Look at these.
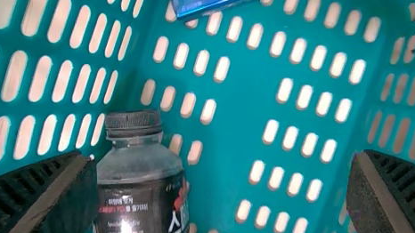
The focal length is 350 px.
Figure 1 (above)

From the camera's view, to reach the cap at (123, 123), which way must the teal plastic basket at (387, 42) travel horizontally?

left

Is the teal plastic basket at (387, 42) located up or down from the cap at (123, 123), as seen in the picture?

up

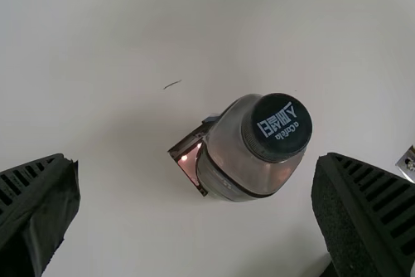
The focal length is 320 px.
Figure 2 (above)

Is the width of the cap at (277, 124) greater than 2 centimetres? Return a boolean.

true

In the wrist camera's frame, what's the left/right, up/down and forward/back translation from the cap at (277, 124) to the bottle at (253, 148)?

left 1.3 centimetres, down 1.3 centimetres and forward 0.2 centimetres

